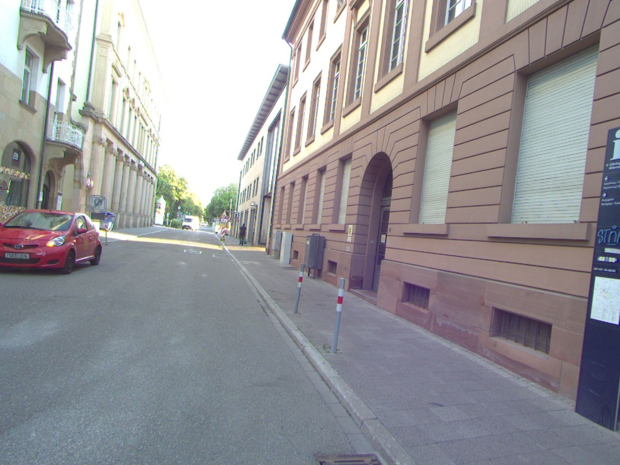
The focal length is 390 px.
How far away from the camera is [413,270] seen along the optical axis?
774 cm

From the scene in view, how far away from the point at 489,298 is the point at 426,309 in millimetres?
1904

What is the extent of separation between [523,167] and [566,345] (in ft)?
8.33

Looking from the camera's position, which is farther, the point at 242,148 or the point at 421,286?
the point at 242,148

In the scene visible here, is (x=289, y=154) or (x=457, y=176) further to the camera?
(x=289, y=154)

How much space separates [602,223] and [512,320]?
1926 millimetres

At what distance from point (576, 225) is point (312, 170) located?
42.3ft

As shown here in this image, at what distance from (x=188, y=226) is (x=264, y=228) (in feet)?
134

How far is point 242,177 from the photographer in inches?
2224

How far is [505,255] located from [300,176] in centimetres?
1445

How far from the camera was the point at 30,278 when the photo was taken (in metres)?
8.64

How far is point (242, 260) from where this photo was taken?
19526mm

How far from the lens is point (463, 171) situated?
6.63 m

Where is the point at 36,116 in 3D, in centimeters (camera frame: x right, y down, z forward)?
(-1151, -471, 1771)

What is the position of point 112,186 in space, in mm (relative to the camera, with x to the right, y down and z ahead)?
(-16446, -3717, 34545)

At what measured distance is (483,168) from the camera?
6.09m

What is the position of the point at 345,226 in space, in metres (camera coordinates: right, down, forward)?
(1.11, -0.16, 11.98)

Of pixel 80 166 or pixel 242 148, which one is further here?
pixel 242 148

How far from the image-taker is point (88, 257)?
1106 cm

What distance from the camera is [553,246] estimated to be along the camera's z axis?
4.66 metres

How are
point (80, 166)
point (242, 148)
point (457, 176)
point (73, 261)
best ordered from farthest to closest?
point (242, 148) → point (80, 166) → point (73, 261) → point (457, 176)

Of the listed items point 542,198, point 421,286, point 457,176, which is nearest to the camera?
point 542,198

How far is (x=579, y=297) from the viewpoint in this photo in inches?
167
